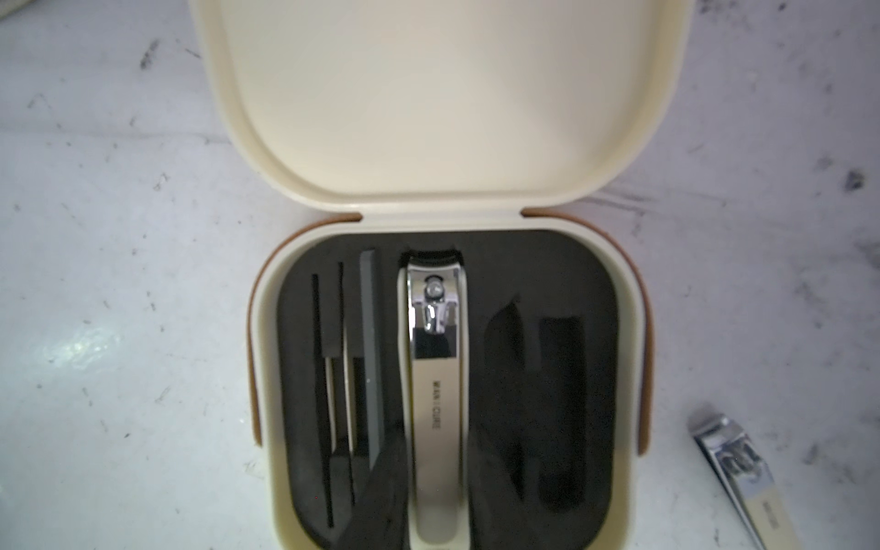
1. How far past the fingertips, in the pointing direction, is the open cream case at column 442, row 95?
Something like 0.9 in.
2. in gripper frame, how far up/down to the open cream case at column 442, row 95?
It's 3.5 in up in the gripper's frame.
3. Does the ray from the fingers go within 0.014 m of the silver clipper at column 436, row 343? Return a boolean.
false
